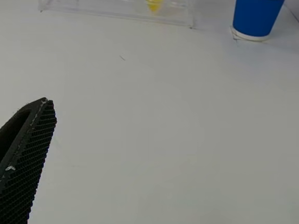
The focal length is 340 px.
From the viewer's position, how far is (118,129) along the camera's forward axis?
32.3 centimetres

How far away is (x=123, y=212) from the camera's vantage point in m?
0.250

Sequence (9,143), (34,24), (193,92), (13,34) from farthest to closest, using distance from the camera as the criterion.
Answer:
(34,24), (13,34), (193,92), (9,143)

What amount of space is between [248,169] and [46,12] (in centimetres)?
37.7

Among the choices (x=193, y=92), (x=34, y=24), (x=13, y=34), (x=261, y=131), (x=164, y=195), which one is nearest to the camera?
(x=164, y=195)

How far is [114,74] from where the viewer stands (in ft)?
1.299

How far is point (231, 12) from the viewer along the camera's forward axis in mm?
594

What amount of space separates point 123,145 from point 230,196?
10.3 centimetres

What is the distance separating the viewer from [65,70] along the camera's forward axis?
39.3cm

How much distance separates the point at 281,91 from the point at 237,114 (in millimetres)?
84

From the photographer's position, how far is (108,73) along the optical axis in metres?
0.397

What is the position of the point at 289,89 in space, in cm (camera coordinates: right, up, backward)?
(17.2, 2.7, -41.2)

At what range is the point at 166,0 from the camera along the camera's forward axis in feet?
1.721

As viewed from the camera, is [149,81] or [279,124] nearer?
[279,124]

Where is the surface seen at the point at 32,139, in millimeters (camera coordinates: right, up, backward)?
(-36, -9, -105)

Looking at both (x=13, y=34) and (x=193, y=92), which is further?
(x=13, y=34)

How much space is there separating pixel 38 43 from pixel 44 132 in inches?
13.80

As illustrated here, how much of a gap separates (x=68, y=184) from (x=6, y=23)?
0.301 metres

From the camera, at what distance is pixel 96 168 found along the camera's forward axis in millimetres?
282

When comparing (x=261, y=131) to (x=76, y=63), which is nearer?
(x=261, y=131)

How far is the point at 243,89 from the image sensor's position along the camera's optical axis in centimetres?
40.3

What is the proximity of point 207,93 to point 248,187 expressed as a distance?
0.447 feet

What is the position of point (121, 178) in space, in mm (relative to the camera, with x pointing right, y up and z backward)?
(-22, -55, -276)
